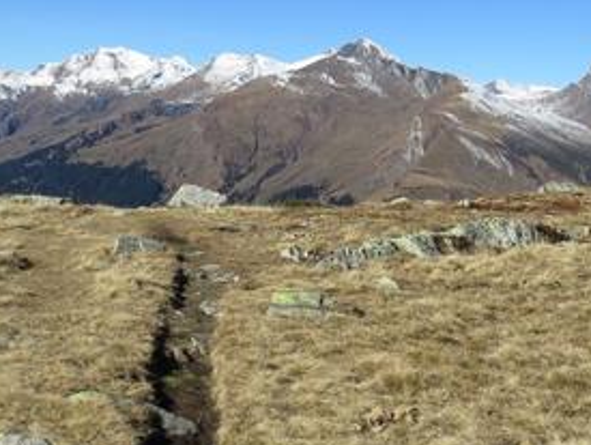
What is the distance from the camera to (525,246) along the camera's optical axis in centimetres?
3671

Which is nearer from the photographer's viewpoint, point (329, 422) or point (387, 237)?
point (329, 422)

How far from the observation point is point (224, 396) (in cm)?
1775

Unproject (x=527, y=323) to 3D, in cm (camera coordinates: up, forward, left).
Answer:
(-296, 2472, -665)

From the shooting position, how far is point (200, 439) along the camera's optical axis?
15.6m

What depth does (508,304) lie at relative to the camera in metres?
27.1

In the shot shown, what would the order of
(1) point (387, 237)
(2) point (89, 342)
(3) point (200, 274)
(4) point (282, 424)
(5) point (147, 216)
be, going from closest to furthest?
(4) point (282, 424) < (2) point (89, 342) < (3) point (200, 274) < (1) point (387, 237) < (5) point (147, 216)

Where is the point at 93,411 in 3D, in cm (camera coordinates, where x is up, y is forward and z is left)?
(-376, 1530, 401)

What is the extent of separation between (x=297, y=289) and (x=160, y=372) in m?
8.79

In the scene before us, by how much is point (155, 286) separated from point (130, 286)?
0.98 metres

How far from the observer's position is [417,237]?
35529mm

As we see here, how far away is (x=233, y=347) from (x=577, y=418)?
836 cm

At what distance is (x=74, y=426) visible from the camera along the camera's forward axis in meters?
14.6

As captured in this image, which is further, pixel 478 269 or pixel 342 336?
pixel 478 269

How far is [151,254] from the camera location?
105 ft

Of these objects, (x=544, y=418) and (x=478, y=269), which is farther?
(x=478, y=269)

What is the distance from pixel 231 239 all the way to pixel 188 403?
72.5 ft

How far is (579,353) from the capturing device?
21.7m

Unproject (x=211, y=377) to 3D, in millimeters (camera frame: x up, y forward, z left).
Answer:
(-3807, 19410, 2102)

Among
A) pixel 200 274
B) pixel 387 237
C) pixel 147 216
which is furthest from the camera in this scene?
pixel 147 216

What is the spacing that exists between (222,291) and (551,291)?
1119cm

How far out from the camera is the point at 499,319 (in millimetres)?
25248

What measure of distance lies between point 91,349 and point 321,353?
5.87 m
